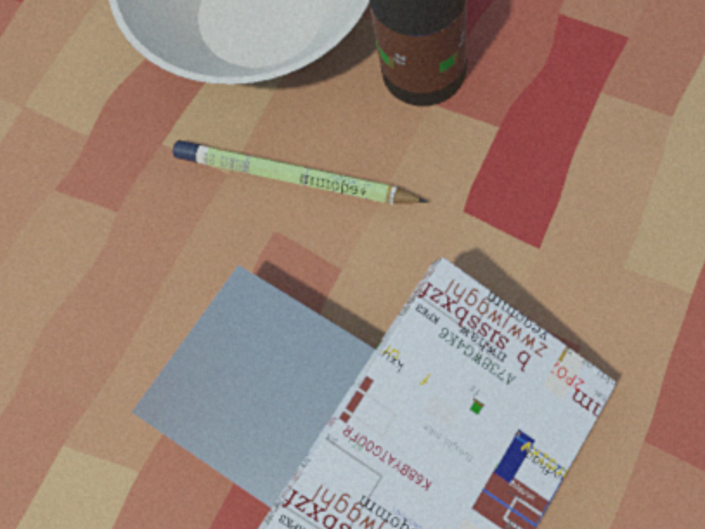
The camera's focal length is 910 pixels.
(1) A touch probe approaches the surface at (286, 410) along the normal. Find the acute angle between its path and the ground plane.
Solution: Around 90 degrees
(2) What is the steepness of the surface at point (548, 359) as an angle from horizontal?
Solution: Around 21 degrees
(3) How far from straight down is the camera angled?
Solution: Around 20 degrees
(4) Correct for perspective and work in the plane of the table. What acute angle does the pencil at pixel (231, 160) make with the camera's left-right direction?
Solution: Around 15 degrees
